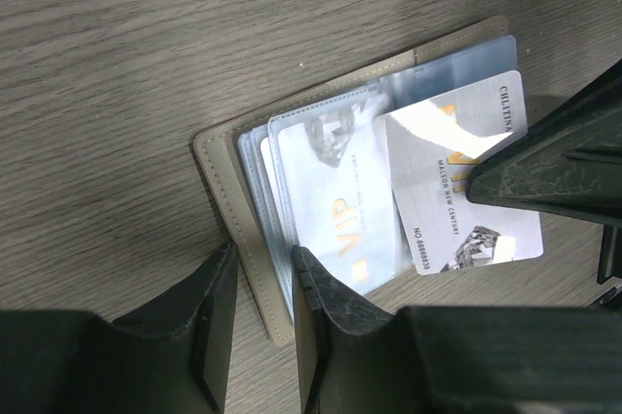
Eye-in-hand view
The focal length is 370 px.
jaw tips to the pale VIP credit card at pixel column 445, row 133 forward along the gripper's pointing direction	4 centimetres.
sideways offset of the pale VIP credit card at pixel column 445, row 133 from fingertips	Right: 7 centimetres.
